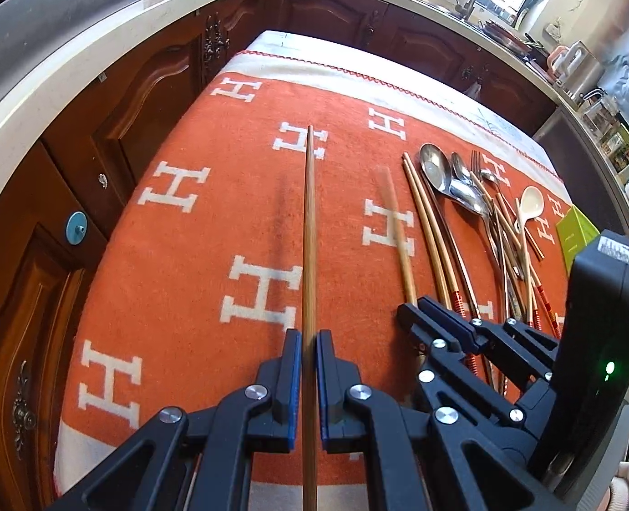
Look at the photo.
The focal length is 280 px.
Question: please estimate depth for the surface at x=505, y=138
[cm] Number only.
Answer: 40.3

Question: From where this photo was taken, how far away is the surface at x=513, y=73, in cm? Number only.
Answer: 65.6

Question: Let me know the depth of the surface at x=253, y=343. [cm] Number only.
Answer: 16.0

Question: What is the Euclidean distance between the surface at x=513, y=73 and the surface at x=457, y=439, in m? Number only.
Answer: 1.151

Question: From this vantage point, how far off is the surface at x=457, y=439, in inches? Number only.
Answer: 2.2

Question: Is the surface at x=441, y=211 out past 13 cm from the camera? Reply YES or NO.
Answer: YES

